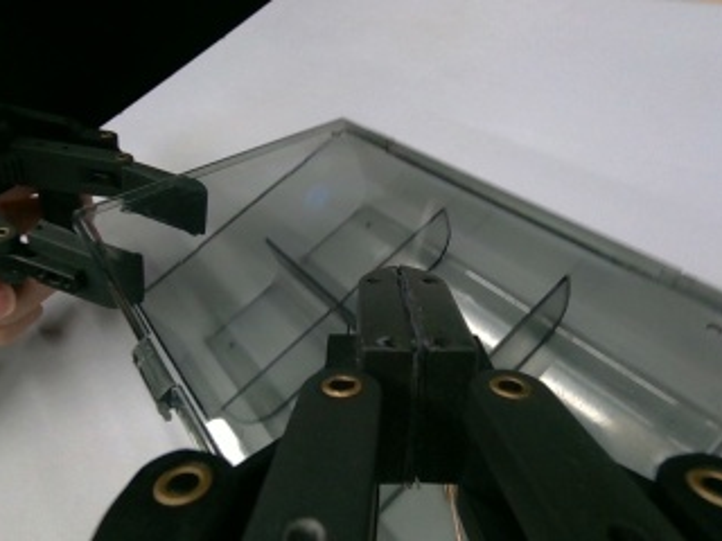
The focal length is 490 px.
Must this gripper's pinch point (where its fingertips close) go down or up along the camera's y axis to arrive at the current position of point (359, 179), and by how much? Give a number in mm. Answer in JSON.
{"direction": "up", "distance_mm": 54}

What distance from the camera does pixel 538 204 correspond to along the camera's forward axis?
222 millimetres

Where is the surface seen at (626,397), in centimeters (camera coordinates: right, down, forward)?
(8.6, 4.1, 16.0)

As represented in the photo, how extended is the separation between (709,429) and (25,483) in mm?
276

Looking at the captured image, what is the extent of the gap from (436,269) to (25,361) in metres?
0.24

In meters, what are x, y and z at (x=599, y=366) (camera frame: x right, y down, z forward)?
(0.081, 0.033, 0.169)

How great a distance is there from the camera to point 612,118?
0.785 feet

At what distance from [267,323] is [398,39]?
0.24 meters

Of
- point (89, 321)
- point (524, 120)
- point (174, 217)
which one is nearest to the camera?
point (174, 217)

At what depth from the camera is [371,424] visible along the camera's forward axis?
63mm

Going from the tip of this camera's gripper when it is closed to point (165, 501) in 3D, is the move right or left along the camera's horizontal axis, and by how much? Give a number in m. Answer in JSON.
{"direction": "left", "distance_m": 0.027}

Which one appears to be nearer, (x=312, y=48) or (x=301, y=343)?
(x=301, y=343)

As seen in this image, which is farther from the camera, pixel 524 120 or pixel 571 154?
pixel 524 120

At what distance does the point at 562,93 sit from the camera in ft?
0.86

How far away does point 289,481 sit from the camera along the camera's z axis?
0.05 meters

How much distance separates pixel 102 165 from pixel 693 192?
24.9cm

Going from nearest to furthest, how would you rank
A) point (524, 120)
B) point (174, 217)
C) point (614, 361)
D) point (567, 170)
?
point (614, 361) < point (174, 217) < point (567, 170) < point (524, 120)

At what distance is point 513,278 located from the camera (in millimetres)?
200

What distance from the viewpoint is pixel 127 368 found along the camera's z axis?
0.805ft

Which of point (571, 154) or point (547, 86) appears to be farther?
point (547, 86)

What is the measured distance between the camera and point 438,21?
13.73 inches

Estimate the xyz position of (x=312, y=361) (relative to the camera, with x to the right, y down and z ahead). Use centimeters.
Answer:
(-2.1, 3.9, 20.6)

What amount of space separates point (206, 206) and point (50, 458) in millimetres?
144

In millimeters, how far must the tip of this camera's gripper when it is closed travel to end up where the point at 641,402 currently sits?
101

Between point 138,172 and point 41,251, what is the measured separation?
58mm

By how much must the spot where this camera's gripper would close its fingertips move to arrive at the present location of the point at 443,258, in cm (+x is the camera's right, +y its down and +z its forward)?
(3.1, -1.4, 10.6)

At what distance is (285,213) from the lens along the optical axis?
226 mm
